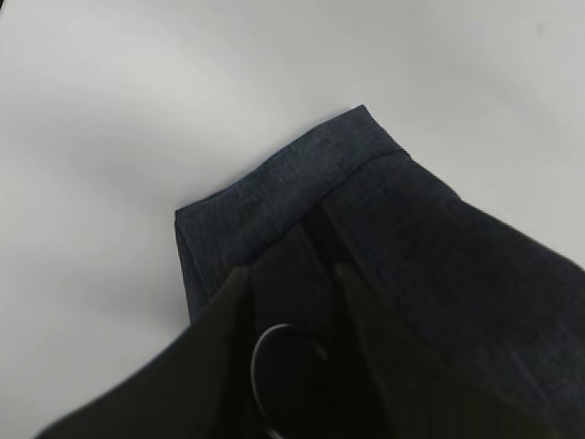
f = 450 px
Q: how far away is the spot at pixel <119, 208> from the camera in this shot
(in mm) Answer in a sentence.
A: The distance from the camera to the spot at pixel <119, 208> is 246 millimeters.
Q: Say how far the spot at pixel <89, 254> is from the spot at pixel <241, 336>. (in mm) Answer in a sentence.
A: From the spot at pixel <89, 254> to the spot at pixel <241, 336> it is 184 millimeters.
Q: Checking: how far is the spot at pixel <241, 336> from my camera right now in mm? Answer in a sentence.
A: The estimated depth of the spot at pixel <241, 336> from the camera is 93 millimeters.
